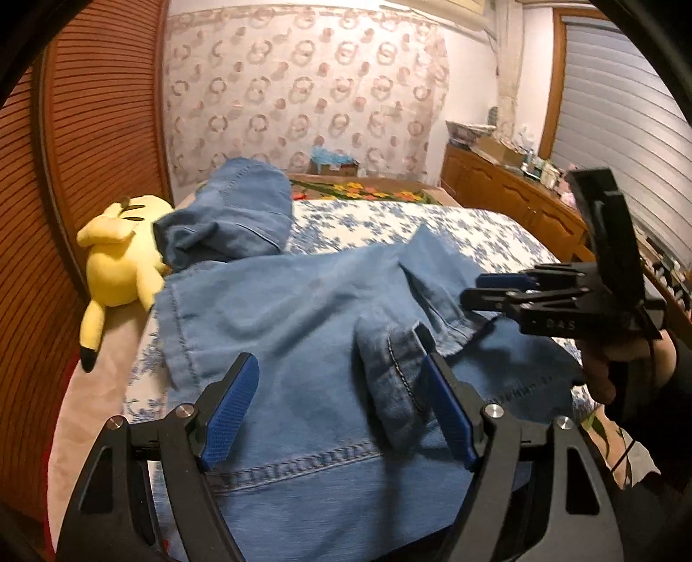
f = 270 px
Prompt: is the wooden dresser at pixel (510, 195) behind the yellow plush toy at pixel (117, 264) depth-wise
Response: Yes.

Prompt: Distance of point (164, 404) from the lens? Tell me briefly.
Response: The z-distance from the camera to point (164, 404) is 17.2cm.

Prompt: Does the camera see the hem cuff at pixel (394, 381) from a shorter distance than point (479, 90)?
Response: Yes.

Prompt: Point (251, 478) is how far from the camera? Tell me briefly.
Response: The distance from the camera to point (251, 478) is 10.5cm.

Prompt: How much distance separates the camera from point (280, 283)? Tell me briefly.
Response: From the lens, point (280, 283) is about 22.4cm away.

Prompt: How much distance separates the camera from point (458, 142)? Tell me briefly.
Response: The distance between the lens and point (458, 142) is 195.4cm.

